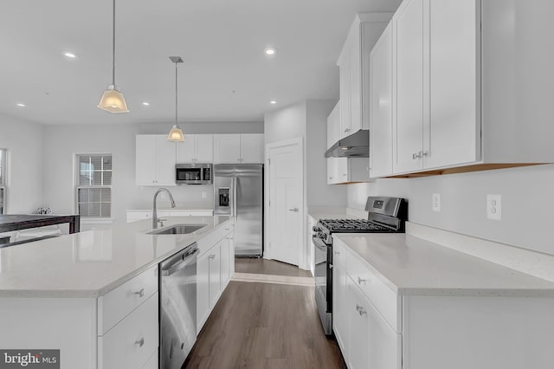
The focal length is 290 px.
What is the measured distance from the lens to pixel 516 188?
3.98ft

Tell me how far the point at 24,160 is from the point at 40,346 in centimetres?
650

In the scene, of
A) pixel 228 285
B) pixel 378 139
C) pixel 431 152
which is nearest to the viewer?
pixel 431 152

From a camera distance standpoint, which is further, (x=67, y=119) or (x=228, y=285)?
(x=67, y=119)

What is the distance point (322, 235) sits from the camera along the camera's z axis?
2553 mm

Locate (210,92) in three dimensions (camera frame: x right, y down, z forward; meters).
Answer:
(-0.98, -1.36, 4.30)

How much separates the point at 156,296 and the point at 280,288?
234 centimetres

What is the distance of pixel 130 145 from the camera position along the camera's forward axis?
6254 mm

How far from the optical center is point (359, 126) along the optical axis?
2.34m

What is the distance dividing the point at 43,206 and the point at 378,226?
6962 mm

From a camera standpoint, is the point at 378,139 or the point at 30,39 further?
the point at 30,39

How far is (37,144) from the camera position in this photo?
6152mm

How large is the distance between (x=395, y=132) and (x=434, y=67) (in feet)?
1.63

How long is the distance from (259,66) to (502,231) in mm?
2915

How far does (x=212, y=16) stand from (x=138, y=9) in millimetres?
583

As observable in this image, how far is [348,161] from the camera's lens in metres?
3.12

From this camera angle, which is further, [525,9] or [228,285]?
[228,285]

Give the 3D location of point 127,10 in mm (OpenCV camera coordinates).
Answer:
(-1208, -1405, 2357)

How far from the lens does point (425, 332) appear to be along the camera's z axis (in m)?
1.04

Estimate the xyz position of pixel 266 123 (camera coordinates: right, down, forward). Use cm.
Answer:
(-20, -112, 535)

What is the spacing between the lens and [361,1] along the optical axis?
2.26 meters

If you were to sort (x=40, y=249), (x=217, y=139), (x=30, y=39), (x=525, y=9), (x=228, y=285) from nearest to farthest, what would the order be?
(x=525, y=9)
(x=40, y=249)
(x=30, y=39)
(x=228, y=285)
(x=217, y=139)

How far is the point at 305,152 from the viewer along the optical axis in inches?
181
